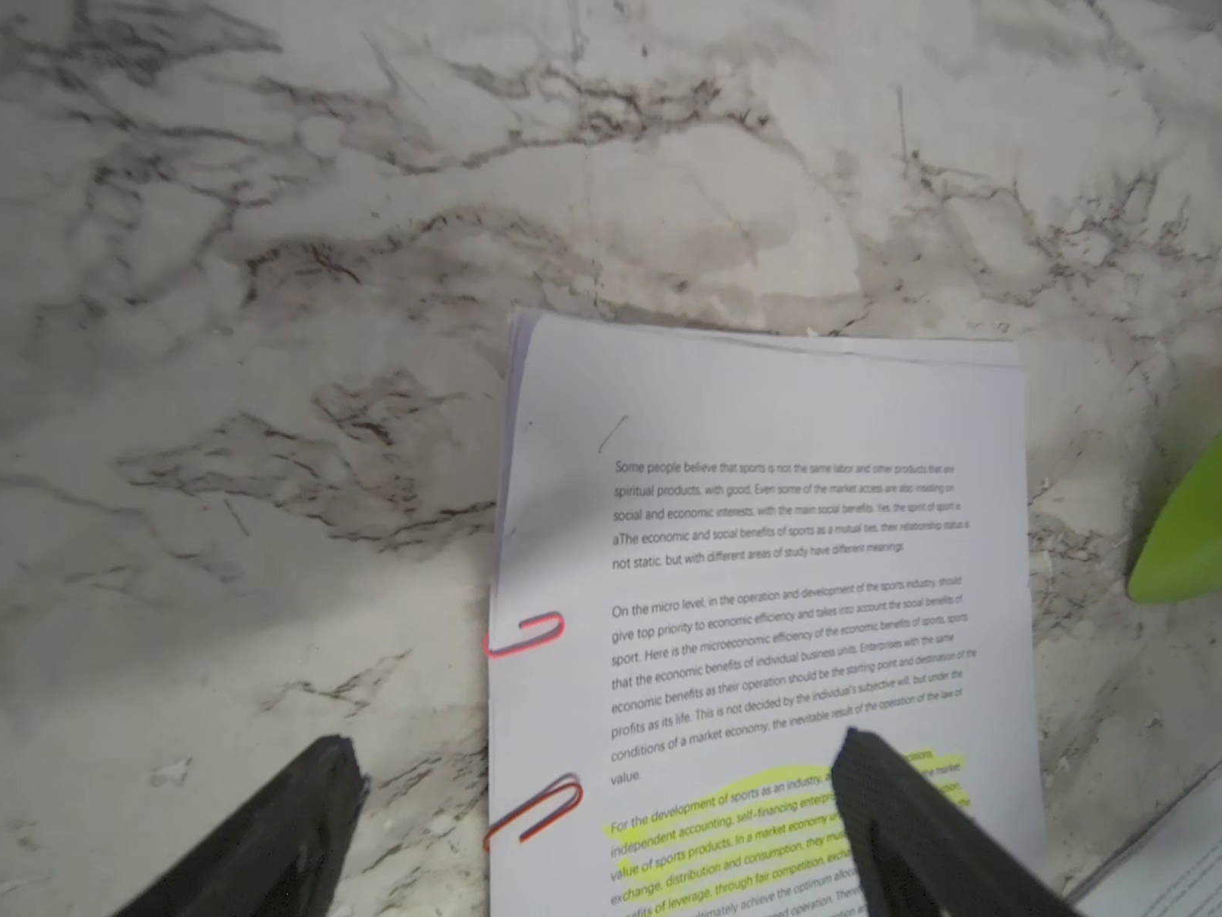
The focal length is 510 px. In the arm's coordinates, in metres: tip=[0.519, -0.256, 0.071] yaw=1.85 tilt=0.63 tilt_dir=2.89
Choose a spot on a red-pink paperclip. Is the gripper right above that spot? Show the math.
Red-pink paperclip: at (550, 635)
Going straight down, the gripper lands at: (526, 677)
Offset right in the image: about 0.007 m
Offset up in the image: about 0.009 m
Image right, in the arm's axes = (cos(yaw), sin(yaw)) = (cos(1.85), sin(1.85)) = (-0.276, 0.961)
Image up, in the arm's axes = (-sin(yaw), cos(yaw)) = (-0.961, -0.276)
Move = offset right * image right + offset up * image up = 0.007 * (-0.276, 0.961) + 0.009 * (-0.961, -0.276) = (-0.011, 0.004) m
Target = tip + move = (0.519, -0.256) + (-0.011, 0.004) = (0.508, -0.252) m
Length of the move = sqrt((-0.011)^2 + 0.004^2) = 0.012 m
Lined up (within 0.02 m)? 0.012 < 0.02, so yes
